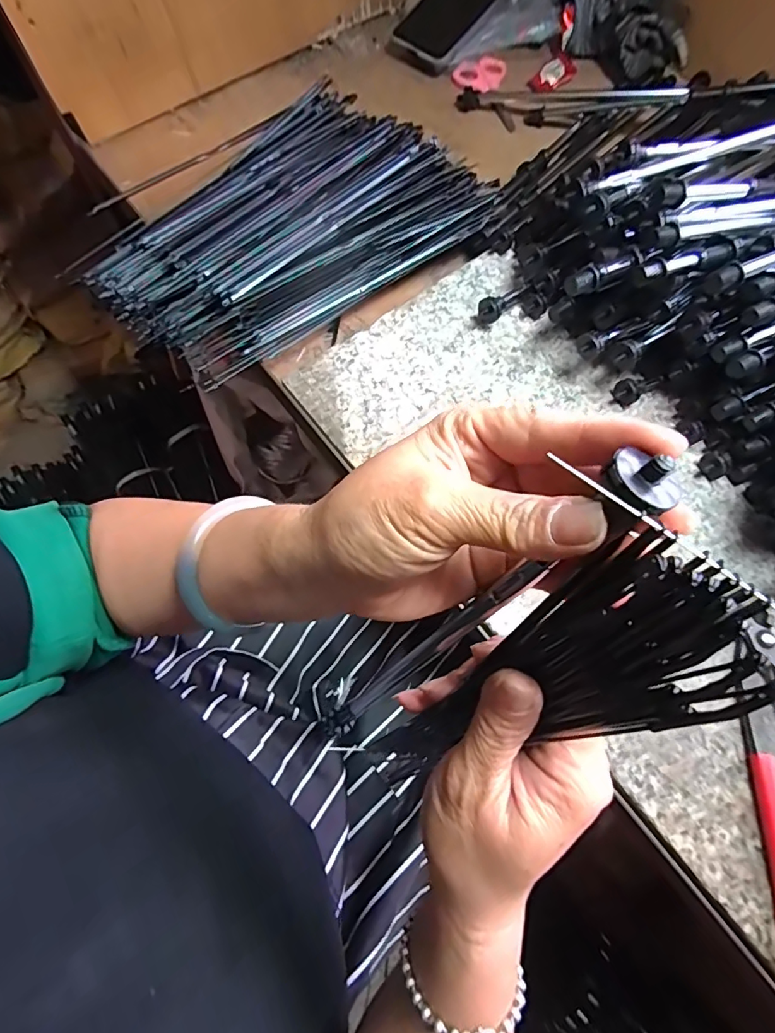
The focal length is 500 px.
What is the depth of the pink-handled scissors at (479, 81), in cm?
53.3
